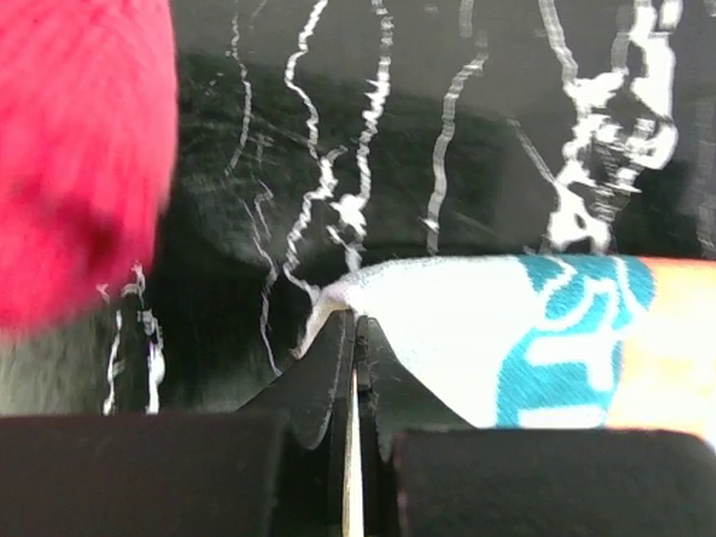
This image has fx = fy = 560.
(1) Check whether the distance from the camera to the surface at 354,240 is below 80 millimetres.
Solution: no
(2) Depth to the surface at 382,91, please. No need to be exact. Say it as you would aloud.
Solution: one hundred sixty-eight millimetres
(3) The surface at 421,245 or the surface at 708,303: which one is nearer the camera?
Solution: the surface at 421,245
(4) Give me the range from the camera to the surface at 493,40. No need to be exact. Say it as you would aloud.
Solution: one hundred eighty-two millimetres
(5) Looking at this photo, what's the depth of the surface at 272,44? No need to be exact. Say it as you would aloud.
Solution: one hundred fifty-three millimetres
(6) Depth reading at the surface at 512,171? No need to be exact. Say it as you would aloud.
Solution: one hundred ninety-one millimetres
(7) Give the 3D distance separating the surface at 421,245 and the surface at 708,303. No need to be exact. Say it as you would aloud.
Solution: one hundred twenty-four millimetres
